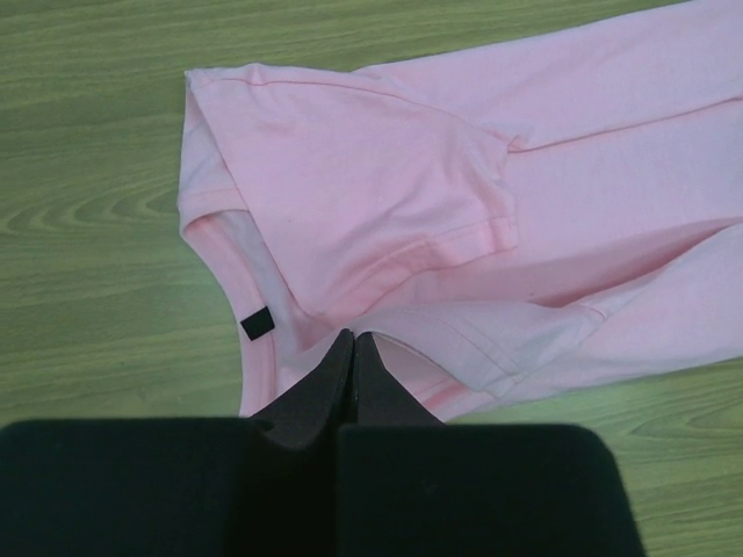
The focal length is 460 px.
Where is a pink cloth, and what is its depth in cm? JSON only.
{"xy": [517, 209], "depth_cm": 32.5}
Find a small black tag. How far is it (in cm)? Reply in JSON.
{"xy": [259, 324], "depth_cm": 31.3}
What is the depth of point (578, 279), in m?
0.329
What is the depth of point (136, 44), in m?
0.309
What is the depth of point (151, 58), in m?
0.310
